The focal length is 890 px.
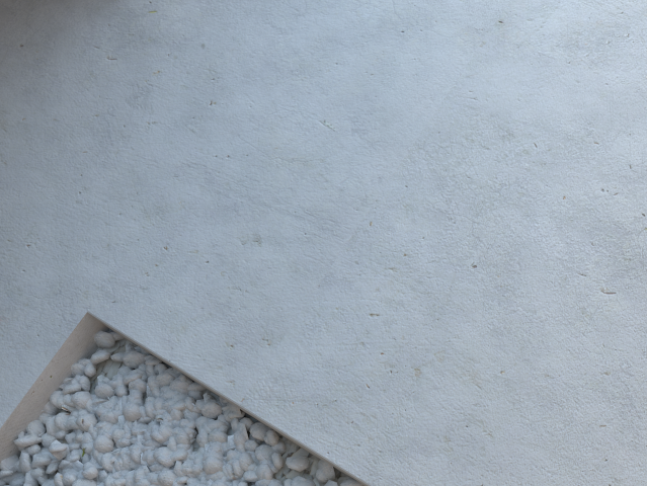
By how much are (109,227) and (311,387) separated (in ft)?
2.03

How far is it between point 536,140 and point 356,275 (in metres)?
0.47

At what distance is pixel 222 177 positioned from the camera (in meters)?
2.01

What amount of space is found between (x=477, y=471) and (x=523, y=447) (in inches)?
3.8

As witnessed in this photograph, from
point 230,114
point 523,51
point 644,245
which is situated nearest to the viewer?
point 644,245

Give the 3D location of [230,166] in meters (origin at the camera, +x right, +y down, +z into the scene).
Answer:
(-0.20, -0.17, 2.02)

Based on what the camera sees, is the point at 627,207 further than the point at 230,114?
No

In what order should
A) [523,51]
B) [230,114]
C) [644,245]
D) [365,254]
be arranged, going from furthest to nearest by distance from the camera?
[230,114], [523,51], [365,254], [644,245]

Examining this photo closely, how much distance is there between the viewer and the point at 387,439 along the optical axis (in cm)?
165

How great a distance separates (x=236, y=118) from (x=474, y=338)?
772 millimetres

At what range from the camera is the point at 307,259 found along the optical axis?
1.87 m

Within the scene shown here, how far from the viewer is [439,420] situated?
1.64 meters

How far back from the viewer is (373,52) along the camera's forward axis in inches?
81.1

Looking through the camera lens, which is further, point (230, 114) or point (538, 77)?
point (230, 114)

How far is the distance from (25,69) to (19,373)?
2.64 ft

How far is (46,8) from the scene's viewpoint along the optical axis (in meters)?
2.38

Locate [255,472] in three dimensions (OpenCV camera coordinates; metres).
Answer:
(-0.14, 0.46, 1.78)

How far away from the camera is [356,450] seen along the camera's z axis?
166 cm

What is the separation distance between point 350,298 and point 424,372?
223 millimetres

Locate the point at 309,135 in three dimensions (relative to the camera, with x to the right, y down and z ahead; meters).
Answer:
(-0.03, -0.24, 2.00)

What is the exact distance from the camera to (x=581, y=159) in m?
1.81

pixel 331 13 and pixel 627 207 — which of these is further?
pixel 331 13

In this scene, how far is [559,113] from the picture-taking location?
187cm
